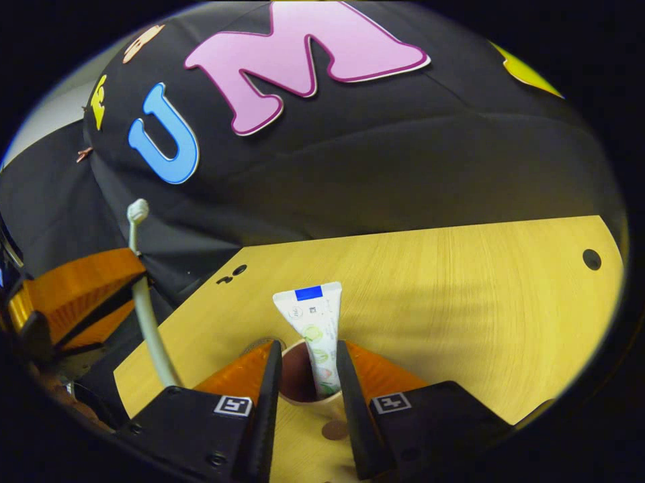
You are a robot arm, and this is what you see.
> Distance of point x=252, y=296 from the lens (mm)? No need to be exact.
453mm.
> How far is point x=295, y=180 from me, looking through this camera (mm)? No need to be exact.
406mm.
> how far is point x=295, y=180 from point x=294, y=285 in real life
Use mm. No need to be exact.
239mm.
